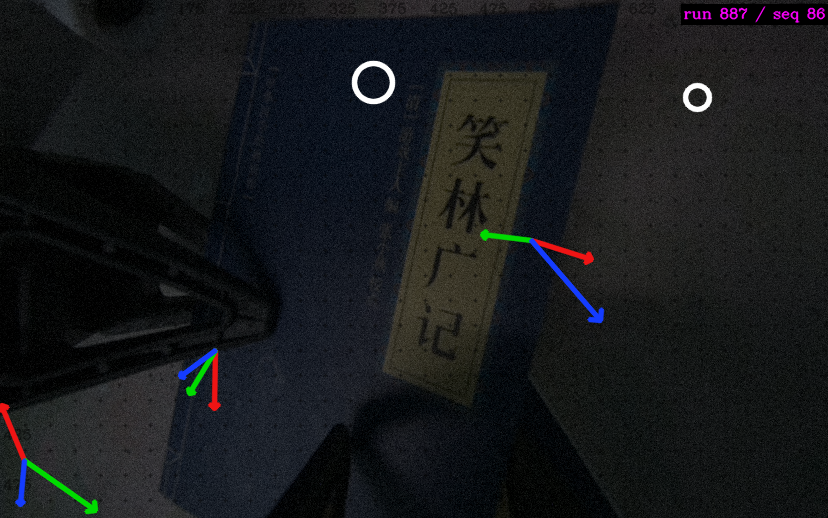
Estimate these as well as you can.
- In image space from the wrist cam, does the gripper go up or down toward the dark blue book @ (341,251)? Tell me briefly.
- That's a move up.
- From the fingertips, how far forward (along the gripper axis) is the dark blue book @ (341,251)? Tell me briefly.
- Still 3.4 cm.
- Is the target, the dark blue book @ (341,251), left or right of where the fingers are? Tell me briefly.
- Left, that's it.
